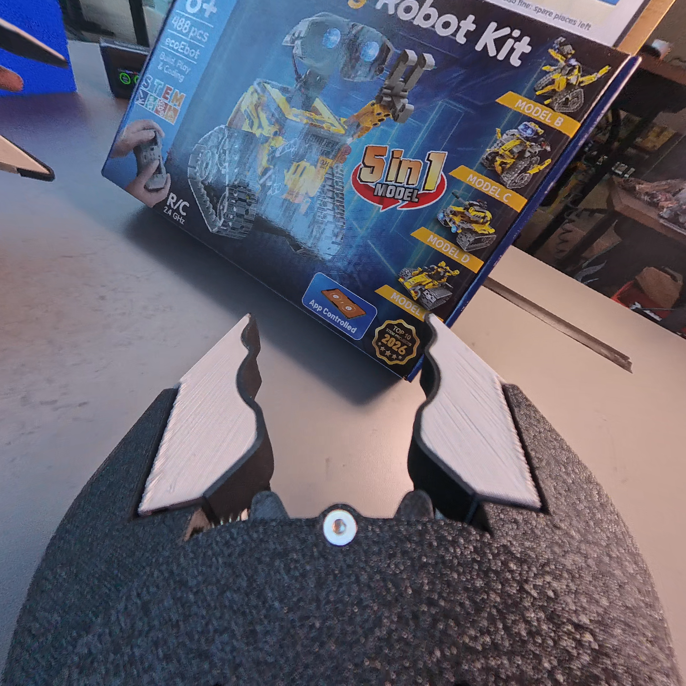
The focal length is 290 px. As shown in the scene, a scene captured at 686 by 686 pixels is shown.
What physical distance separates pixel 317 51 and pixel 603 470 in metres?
0.38

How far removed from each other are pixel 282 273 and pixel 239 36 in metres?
0.17

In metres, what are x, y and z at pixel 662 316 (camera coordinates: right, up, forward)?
(1.638, 0.138, 1.474)

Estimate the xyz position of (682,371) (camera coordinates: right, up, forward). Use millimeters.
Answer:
(439, -36, 372)

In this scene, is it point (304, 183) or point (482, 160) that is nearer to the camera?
point (482, 160)

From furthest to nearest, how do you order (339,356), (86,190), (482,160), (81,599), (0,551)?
(86,190)
(339,356)
(482,160)
(0,551)
(81,599)

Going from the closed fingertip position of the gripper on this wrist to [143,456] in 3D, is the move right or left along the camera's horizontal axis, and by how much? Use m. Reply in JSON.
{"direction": "left", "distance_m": 0.047}

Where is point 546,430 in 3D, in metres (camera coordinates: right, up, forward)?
(0.053, -0.023, 0.075)

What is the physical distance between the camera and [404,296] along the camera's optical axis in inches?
7.48

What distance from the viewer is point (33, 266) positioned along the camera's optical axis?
0.22 metres

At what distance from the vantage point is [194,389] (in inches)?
3.43

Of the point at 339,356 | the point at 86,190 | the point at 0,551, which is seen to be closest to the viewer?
the point at 0,551

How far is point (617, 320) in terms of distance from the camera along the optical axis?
415 millimetres

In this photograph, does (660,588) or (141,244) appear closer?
(660,588)

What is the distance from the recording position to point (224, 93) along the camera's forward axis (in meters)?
0.21

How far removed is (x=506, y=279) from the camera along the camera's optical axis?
1.313 ft

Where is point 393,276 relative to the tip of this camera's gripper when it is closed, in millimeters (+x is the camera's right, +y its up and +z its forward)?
(33, 30, 38)

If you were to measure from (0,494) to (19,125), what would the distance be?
42.4 cm

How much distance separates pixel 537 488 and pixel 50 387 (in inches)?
9.34

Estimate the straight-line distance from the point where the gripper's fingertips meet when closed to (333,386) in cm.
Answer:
8.2

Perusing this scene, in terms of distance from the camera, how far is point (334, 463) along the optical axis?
0.600ft

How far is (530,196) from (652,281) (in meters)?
2.40

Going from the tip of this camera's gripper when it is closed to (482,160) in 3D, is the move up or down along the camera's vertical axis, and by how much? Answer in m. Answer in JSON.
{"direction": "up", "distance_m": 0.097}

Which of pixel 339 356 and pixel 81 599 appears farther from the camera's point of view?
pixel 339 356

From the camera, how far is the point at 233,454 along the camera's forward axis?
69mm

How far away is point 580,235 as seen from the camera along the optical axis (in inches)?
79.86

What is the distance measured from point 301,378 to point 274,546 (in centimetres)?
16.8
